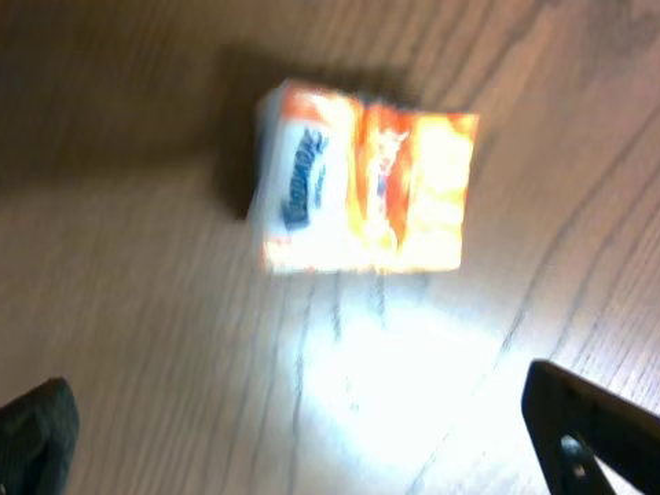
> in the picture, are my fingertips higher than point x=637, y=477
Yes.
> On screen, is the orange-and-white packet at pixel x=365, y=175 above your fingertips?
Yes.
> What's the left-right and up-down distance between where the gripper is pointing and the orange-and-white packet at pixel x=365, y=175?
Correction is 2.4 centimetres right and 3.2 centimetres up.
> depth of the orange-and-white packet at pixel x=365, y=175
Depth: 14.2 centimetres.
